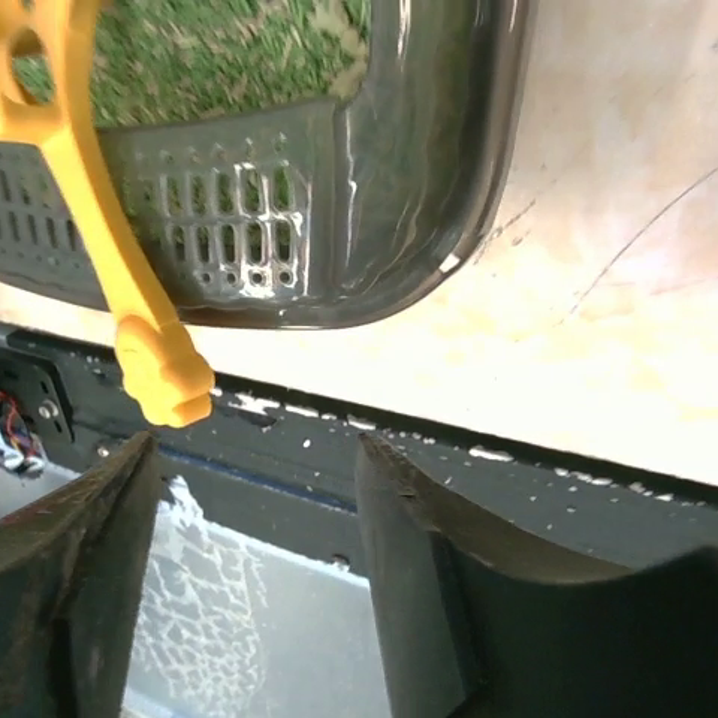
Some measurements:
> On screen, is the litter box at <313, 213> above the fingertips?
Yes
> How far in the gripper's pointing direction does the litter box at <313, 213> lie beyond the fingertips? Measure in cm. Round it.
Approx. 6 centimetres
